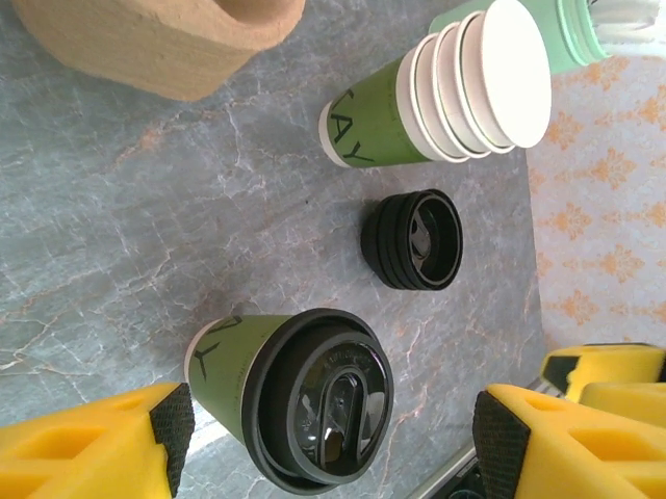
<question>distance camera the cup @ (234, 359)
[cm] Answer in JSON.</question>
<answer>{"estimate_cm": 20}</answer>
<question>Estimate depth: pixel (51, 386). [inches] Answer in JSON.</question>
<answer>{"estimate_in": 9}</answer>
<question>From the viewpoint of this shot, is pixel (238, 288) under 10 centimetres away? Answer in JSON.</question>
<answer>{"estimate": false}</answer>
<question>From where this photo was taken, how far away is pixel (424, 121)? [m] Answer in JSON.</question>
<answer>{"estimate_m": 0.26}</answer>
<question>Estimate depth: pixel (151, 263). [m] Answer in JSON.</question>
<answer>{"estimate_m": 0.26}</answer>
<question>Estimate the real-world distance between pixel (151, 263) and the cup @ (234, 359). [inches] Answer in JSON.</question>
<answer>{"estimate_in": 4}</answer>
